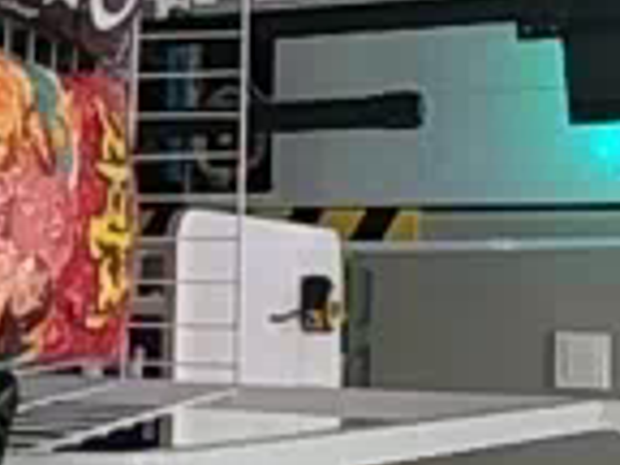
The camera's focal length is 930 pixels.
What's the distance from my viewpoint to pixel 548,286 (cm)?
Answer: 202.7 cm
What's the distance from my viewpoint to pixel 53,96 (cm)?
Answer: 46.5 cm
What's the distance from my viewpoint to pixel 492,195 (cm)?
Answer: 211.9 cm
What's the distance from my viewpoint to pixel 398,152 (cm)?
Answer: 219.1 cm
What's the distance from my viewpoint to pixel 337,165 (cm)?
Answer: 223.4 cm
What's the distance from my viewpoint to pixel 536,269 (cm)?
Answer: 203.8 cm
